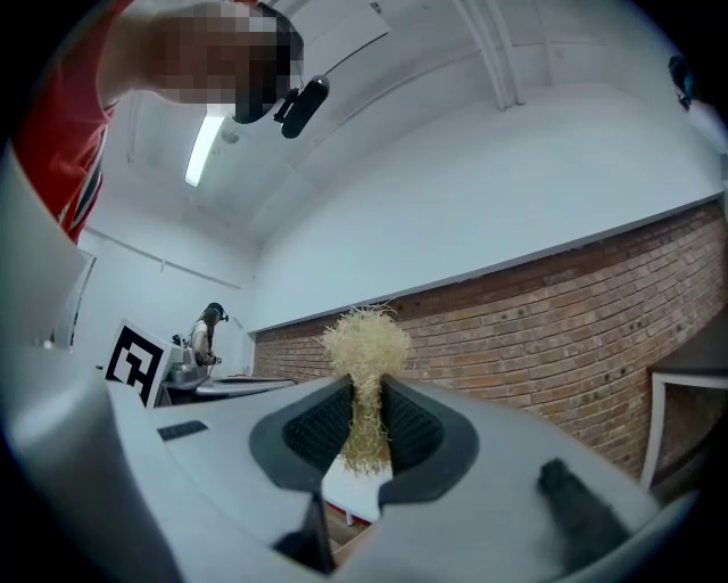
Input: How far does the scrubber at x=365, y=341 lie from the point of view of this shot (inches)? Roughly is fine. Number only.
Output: 4
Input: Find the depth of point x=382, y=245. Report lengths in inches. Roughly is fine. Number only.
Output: 47
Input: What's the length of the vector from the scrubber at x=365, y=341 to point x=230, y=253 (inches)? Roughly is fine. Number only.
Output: 135
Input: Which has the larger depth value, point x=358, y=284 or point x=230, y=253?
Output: point x=230, y=253
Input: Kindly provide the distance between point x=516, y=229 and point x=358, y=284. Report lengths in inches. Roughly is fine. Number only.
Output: 40
